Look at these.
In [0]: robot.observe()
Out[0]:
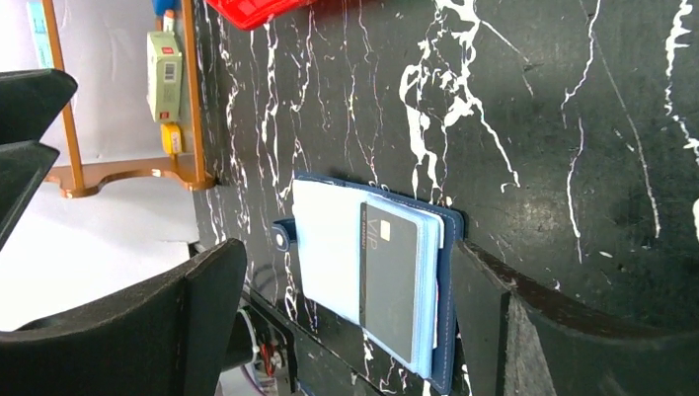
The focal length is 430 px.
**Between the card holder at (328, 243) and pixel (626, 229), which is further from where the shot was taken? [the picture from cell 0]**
The card holder at (328, 243).

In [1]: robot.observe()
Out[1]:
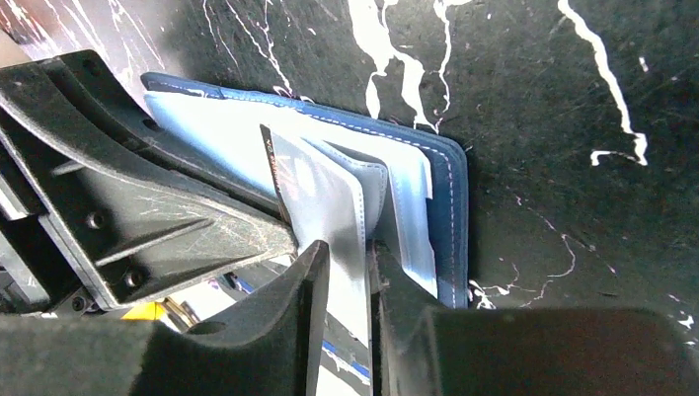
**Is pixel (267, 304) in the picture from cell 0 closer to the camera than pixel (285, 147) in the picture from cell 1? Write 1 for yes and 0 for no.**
0

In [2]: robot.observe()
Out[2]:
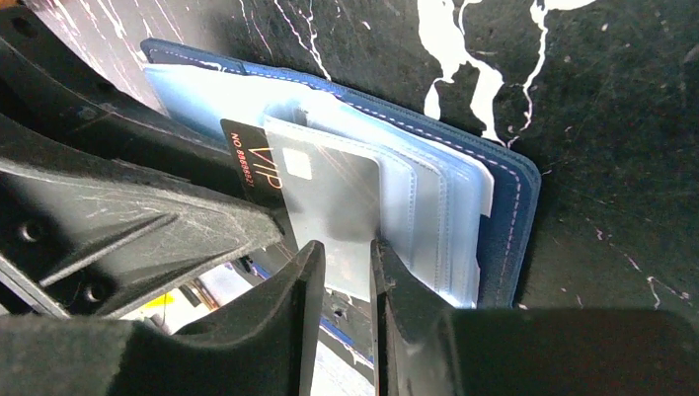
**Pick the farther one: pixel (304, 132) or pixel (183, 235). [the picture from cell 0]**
Pixel (183, 235).

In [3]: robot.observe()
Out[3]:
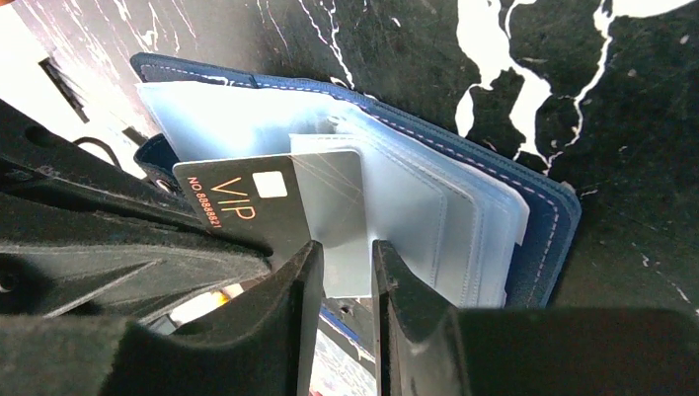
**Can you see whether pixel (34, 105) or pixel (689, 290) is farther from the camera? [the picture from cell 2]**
Pixel (34, 105).

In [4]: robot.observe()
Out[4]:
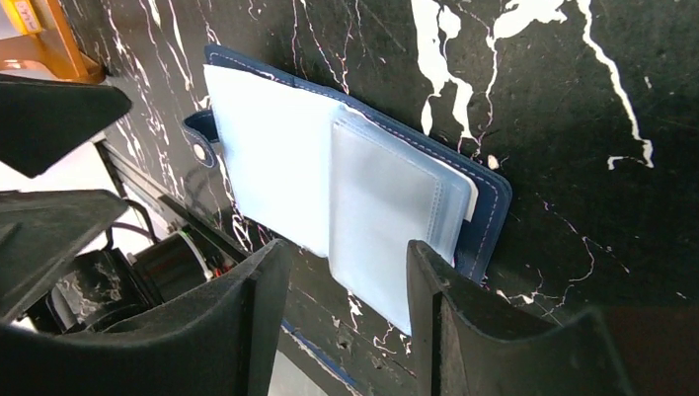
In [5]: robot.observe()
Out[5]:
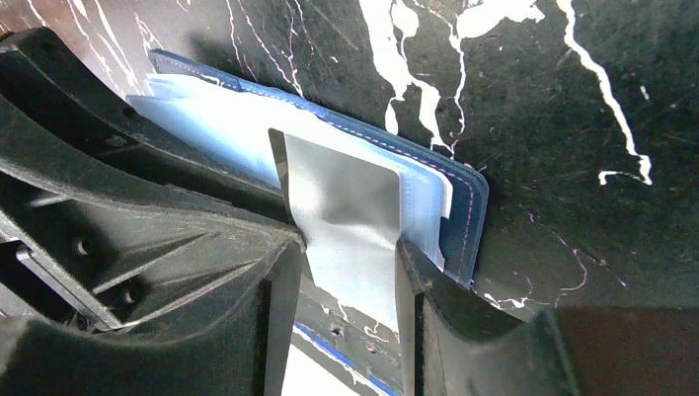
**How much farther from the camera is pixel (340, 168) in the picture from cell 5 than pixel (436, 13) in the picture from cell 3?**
6.0 centimeters.

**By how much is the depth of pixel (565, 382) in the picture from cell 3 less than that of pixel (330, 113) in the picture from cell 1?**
10.3 centimeters.

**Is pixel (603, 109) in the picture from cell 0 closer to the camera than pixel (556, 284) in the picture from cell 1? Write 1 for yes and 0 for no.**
0

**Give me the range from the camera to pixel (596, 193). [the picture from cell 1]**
9.0 centimeters.

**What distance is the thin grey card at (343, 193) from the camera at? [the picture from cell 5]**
15.0 centimeters.

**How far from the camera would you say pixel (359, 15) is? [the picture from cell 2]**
10.1 centimeters.

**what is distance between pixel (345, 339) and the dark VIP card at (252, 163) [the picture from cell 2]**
19.9 centimeters.

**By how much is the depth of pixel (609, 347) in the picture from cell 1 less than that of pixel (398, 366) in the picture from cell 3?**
4.8 centimeters.

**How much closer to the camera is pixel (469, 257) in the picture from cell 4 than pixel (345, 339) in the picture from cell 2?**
15.9 centimeters.

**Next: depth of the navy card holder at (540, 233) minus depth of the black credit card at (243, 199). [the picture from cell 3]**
-3.9 centimeters.

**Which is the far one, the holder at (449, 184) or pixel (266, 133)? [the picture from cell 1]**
Pixel (266, 133).

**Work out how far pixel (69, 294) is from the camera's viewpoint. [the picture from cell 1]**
17.6 centimeters.

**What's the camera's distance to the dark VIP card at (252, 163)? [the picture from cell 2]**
14.9 centimeters.

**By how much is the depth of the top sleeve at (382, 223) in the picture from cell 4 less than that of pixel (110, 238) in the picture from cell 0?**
54.3 centimeters.

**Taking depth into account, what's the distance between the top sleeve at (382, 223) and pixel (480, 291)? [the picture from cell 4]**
8.1 centimeters.

